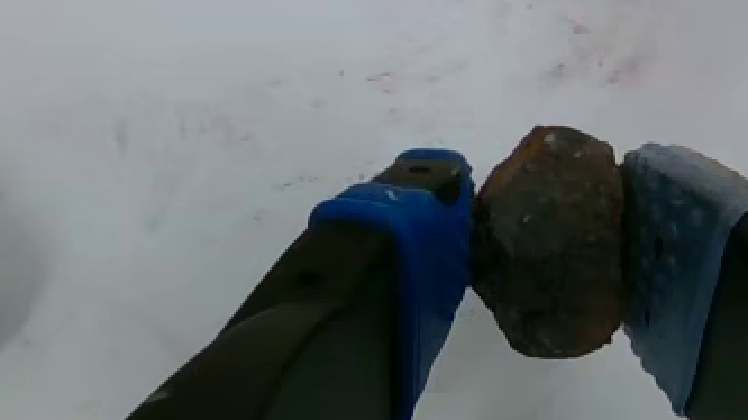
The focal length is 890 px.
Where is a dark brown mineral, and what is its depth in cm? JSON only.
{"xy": [546, 268], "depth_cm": 12.9}
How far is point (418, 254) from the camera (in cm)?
11.6
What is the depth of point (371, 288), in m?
0.106
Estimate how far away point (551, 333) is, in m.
0.133
